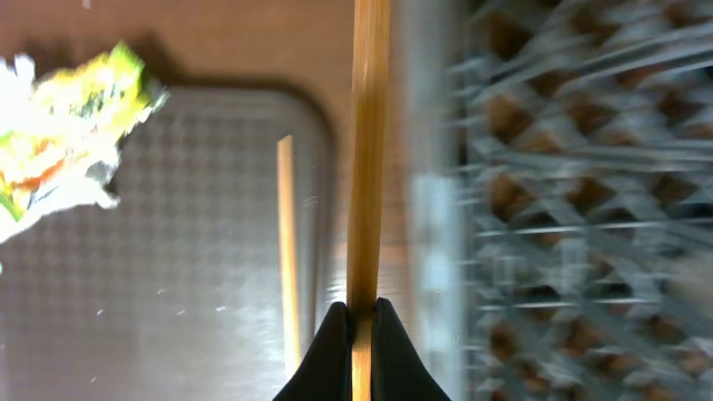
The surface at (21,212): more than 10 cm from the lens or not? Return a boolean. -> True
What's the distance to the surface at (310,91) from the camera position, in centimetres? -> The surface at (310,91) appears at a camera distance of 26 cm.
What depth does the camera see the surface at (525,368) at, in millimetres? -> The surface at (525,368) lies at roughly 270 mm from the camera.
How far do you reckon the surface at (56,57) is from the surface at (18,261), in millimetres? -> Going straight from the surface at (56,57) to the surface at (18,261) covers 163 mm.
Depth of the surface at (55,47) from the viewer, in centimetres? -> Relative to the camera, the surface at (55,47) sits at a depth of 26 cm.
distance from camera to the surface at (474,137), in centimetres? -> The distance between the lens and the surface at (474,137) is 25 cm.
